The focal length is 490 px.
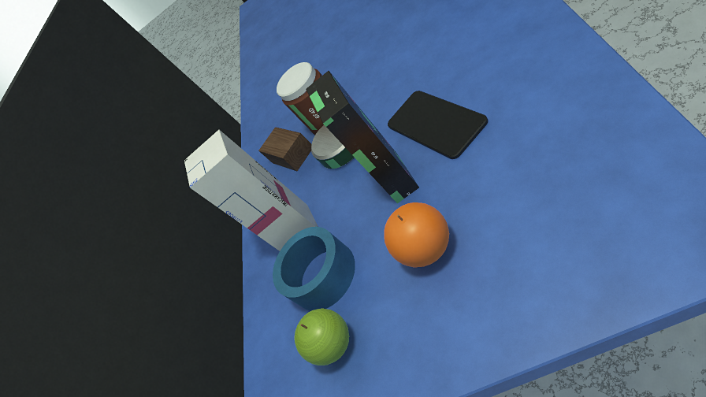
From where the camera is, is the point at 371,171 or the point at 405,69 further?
the point at 405,69

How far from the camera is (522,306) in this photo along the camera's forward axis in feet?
1.690

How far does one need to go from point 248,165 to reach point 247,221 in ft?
0.265

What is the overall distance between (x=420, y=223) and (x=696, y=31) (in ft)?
4.737

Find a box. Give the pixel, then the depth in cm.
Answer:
(360, 136), 59.7 cm

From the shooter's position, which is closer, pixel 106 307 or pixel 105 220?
pixel 106 307

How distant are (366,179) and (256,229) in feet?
0.592

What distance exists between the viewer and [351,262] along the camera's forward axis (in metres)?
0.667

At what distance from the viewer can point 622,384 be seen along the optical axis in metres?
1.121

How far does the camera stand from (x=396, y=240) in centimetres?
56.8

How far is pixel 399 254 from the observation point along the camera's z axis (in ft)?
1.878

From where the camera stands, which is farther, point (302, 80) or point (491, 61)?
point (302, 80)

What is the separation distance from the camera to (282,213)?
702 mm

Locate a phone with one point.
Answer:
[437, 124]

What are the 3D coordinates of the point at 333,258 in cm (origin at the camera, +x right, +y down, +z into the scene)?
(-2.5, 7.7, 63.3)

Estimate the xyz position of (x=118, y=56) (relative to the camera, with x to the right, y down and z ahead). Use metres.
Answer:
(-0.627, -0.380, 1.323)

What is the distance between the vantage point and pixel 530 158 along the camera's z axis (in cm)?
60.8

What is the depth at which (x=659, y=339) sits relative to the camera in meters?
1.128

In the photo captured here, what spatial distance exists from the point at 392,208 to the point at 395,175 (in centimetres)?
5.8
